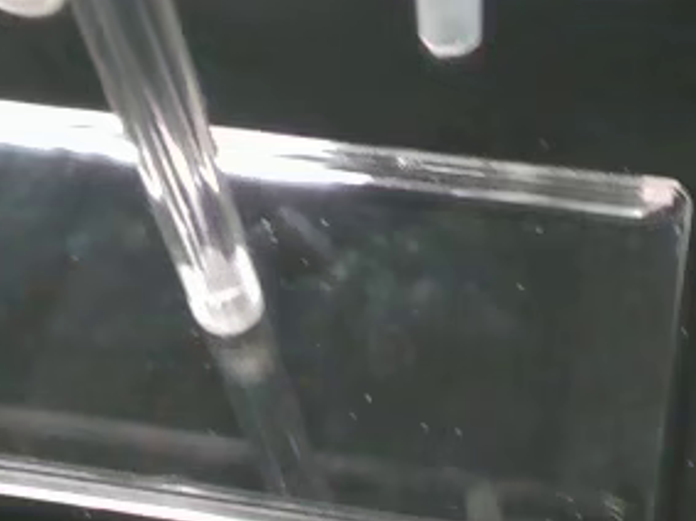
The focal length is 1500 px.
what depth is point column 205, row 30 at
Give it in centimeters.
38.8 cm.
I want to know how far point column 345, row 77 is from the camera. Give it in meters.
0.375 m.
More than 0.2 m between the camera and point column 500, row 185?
Yep.
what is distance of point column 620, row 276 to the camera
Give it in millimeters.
332 mm.
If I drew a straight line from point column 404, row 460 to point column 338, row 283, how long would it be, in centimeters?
4.7 cm.
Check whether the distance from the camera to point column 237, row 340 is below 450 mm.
Yep.
